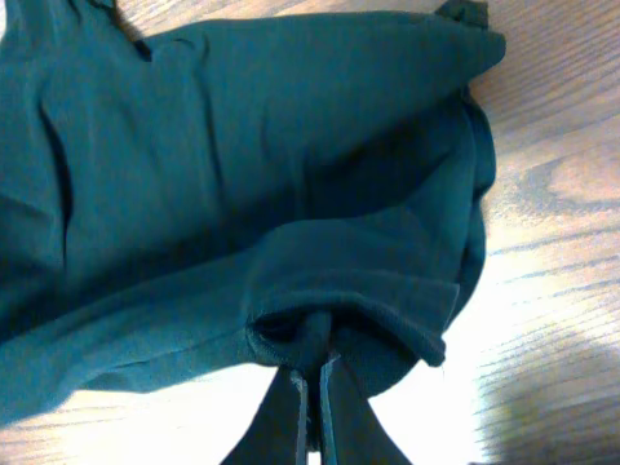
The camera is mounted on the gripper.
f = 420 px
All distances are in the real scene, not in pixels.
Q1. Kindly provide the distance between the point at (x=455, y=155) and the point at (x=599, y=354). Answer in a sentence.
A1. A string stretched from the point at (x=455, y=155) to the point at (x=599, y=354) would measure 0.17 m.

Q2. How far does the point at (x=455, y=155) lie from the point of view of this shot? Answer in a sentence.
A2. The estimated depth of the point at (x=455, y=155) from the camera is 0.31 m.

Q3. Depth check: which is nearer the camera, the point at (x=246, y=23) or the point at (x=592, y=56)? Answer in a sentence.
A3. Depth-wise, of the point at (x=246, y=23) and the point at (x=592, y=56), the nearer is the point at (x=592, y=56).

